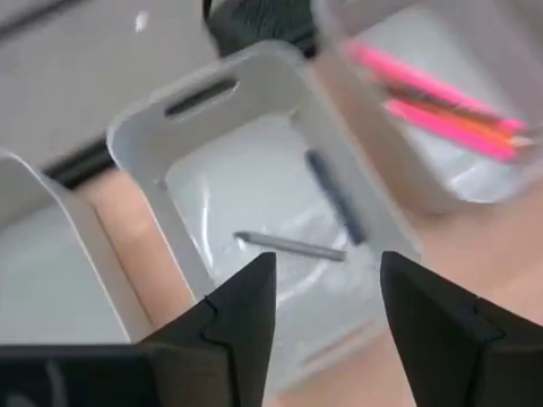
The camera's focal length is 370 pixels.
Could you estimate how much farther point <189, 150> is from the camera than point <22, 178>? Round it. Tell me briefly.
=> Close to 0.05 m.
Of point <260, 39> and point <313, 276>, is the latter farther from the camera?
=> no
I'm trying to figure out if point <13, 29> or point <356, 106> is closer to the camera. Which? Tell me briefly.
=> Should be point <356, 106>.
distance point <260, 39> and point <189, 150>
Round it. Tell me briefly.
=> I'd say 0.12 m.
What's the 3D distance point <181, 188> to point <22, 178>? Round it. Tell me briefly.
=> Close to 0.11 m.
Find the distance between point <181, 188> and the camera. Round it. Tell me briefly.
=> It's 0.31 m away.
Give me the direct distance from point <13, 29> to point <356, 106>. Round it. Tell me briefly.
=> ~1.32 m
